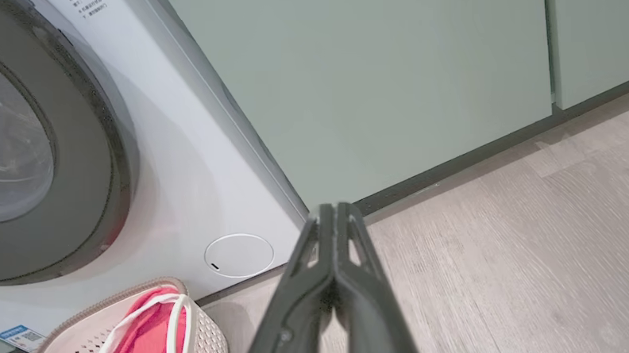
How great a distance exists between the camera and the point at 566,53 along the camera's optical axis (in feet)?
1.76

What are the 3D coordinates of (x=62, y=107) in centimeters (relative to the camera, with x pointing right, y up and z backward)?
(-28.2, 7.7, -44.5)

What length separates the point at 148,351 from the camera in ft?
1.91

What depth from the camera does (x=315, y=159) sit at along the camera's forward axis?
1.917ft

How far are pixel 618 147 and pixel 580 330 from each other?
333 mm

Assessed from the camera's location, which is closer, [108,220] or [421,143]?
[108,220]

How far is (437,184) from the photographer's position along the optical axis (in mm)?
714

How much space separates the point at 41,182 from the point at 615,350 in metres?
0.76

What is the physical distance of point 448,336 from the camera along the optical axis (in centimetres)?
51.0

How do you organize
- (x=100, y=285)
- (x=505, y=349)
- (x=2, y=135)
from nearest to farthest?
(x=505, y=349), (x=2, y=135), (x=100, y=285)

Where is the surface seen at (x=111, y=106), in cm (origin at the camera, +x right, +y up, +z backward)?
(-22.8, 7.9, -44.8)

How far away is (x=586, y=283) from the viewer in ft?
1.56

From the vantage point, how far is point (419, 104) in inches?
21.79

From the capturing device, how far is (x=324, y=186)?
2.031ft

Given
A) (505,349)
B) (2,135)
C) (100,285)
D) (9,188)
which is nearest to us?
(505,349)

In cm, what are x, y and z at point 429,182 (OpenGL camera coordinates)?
(20.3, -1.2, -67.8)

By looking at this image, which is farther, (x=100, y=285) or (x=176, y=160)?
(x=100, y=285)

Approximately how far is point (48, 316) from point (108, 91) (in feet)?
1.61

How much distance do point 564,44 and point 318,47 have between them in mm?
348

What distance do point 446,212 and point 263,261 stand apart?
0.33 m

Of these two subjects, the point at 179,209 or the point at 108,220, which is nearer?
the point at 108,220

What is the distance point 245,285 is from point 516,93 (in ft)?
1.88

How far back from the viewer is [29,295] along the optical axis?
66.7 cm
